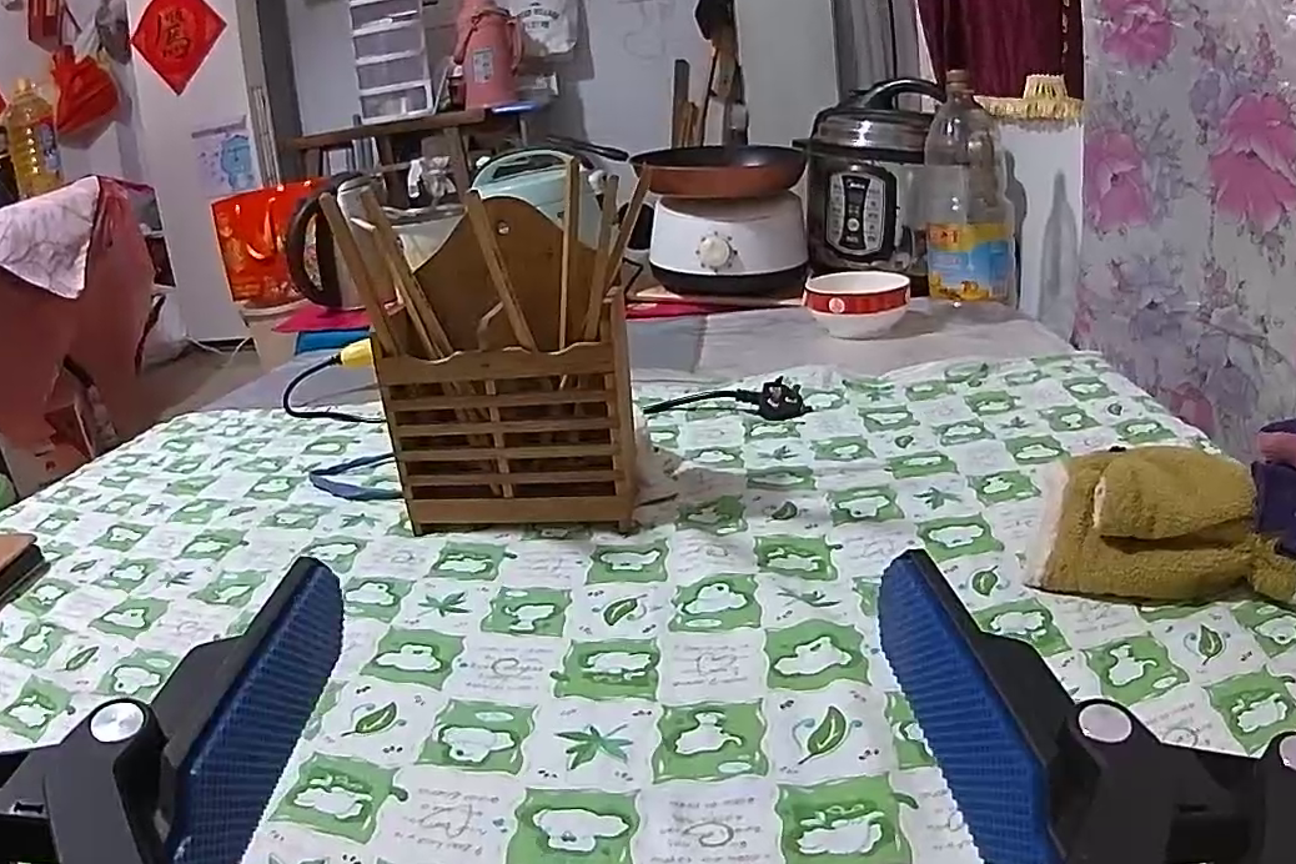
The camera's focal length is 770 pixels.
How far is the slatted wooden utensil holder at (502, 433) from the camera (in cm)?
47.1
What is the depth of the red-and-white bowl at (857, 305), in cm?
85.2
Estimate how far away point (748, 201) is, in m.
0.995
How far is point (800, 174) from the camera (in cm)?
101.3
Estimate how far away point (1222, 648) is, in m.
0.244
